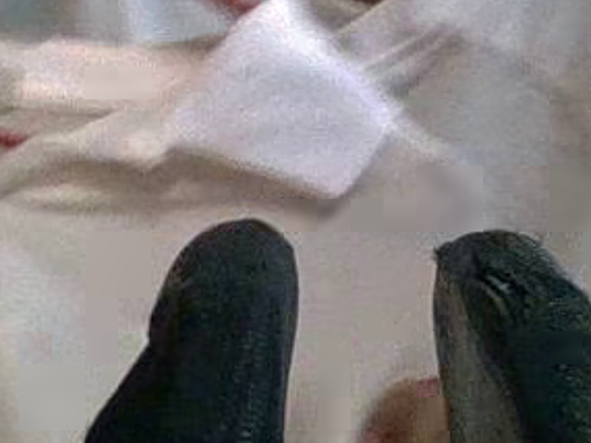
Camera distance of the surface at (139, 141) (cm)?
24.3 cm
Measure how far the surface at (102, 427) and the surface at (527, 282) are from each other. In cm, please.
4.1 cm
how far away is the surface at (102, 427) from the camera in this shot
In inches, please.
2.7 in
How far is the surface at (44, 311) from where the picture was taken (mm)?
310 mm
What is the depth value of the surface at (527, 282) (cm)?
8.1 cm
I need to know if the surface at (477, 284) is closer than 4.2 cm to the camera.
No
